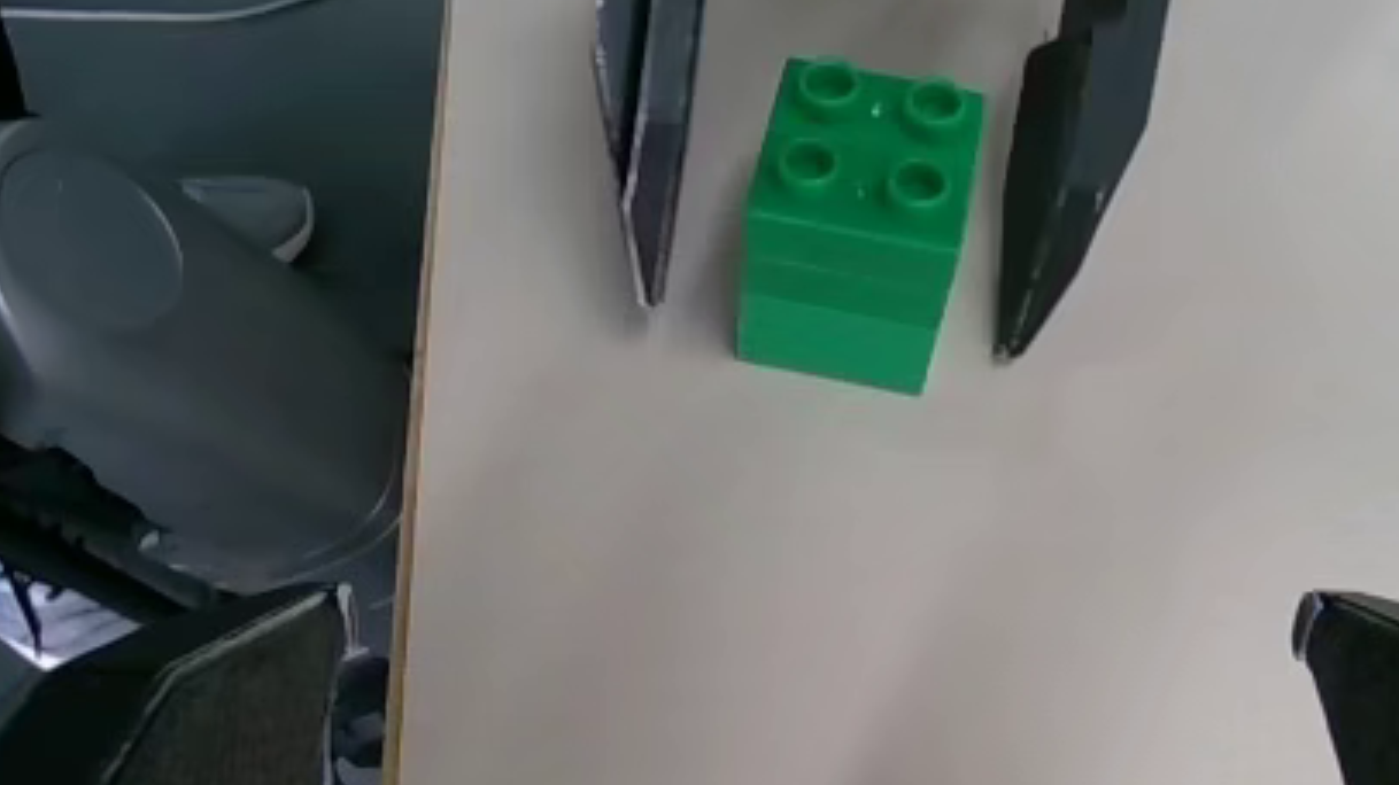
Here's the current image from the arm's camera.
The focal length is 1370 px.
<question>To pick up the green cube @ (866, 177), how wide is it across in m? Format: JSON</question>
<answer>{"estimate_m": 0.031}</answer>
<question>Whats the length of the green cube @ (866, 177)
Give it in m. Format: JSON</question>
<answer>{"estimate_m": 0.045}</answer>
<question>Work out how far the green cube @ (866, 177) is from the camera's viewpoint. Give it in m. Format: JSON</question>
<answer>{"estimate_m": 0.193}</answer>
